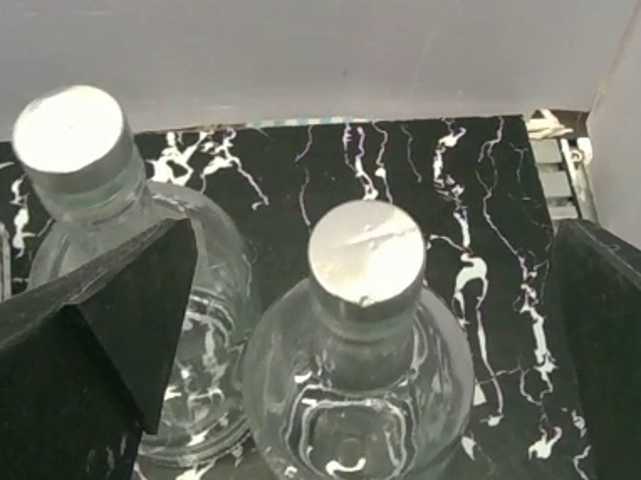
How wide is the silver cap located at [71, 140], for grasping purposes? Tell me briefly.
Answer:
Best guess: 3.1 centimetres.
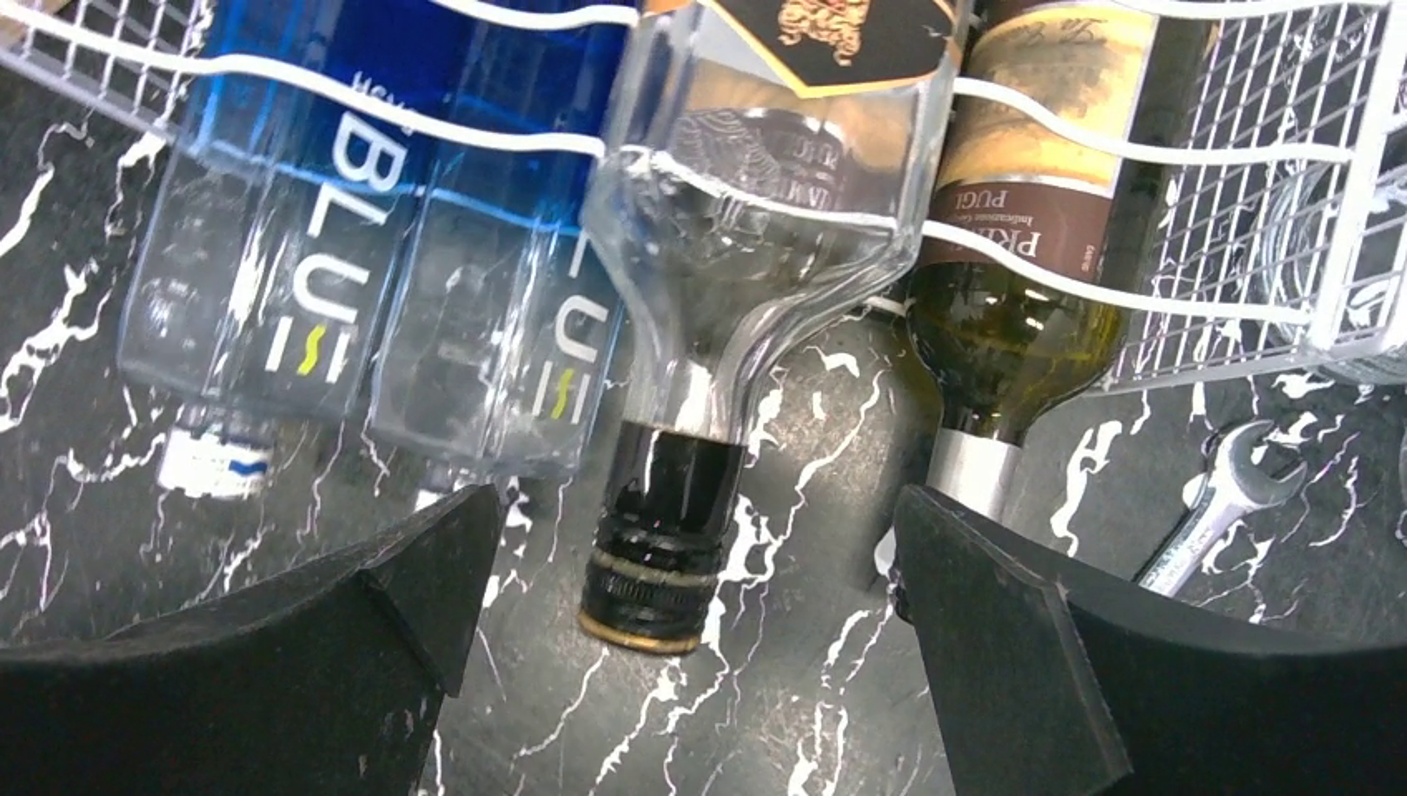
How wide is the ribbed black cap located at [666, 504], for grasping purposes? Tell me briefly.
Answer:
Best guess: 2.7 centimetres.
